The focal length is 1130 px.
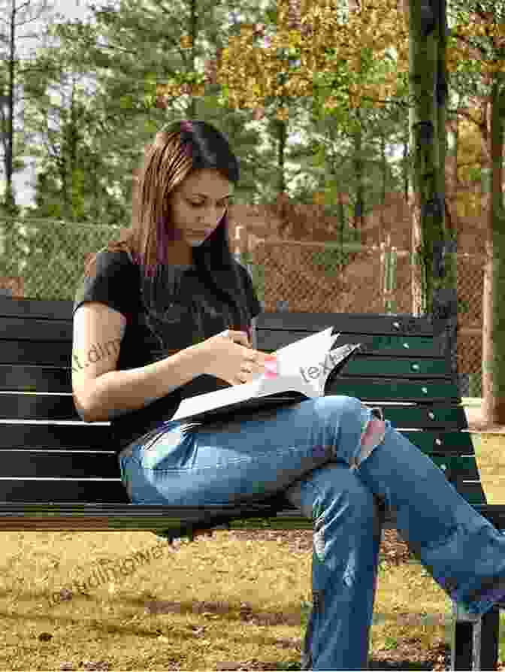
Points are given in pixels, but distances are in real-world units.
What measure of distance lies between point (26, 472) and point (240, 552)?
6.31ft

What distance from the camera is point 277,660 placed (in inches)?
140

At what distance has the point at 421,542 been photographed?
99.6 inches

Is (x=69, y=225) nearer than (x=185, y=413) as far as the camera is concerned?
No

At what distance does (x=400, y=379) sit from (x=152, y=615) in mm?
1191

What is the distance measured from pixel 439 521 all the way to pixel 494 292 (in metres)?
8.82

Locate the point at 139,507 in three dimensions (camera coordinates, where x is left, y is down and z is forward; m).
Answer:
(0.27, 0.40, 2.66)

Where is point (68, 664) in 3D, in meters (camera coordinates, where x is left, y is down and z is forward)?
(0.56, 0.99, 3.42)

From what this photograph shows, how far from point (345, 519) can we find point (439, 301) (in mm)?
3086

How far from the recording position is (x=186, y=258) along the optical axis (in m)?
3.16

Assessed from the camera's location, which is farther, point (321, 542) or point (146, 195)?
point (146, 195)

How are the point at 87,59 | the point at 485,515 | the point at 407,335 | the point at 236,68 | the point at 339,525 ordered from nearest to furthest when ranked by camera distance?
the point at 339,525 → the point at 485,515 → the point at 407,335 → the point at 236,68 → the point at 87,59

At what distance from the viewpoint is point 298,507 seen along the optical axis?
267 cm

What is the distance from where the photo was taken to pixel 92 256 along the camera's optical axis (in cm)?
304

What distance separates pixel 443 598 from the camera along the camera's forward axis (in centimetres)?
438

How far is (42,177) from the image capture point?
24.4 m

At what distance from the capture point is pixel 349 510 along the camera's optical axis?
8.20ft

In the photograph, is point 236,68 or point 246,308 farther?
point 236,68

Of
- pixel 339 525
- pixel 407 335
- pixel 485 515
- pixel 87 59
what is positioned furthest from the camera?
pixel 87 59

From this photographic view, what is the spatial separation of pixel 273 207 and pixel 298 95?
16982 mm

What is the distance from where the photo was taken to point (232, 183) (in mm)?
3039

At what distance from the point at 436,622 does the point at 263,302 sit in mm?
12064

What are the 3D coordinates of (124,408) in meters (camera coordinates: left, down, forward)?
(0.32, 0.18, 2.82)
